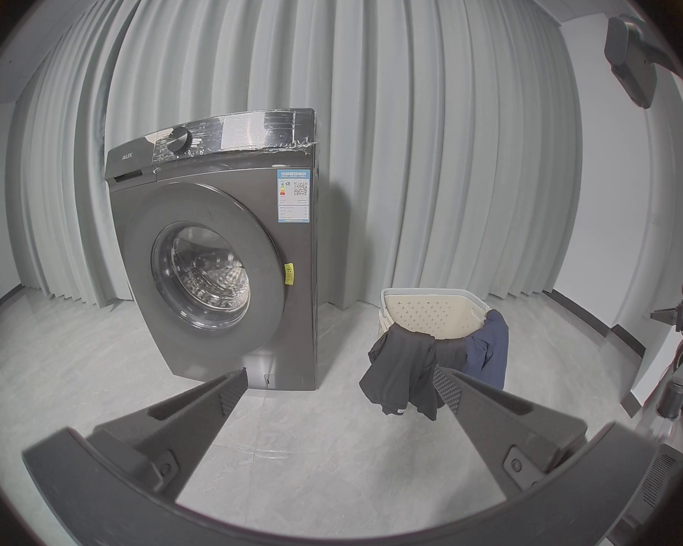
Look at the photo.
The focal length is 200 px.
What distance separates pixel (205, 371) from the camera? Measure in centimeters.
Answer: Approximately 58.0 cm
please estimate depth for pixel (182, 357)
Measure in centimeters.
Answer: Approximately 55.0 cm
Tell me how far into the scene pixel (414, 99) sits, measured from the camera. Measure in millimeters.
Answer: Approximately 771 mm
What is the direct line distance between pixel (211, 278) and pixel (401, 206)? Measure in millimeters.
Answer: Approximately 878 mm
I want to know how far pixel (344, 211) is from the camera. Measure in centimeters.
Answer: Approximately 94.3 cm
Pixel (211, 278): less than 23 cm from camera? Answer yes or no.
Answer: No
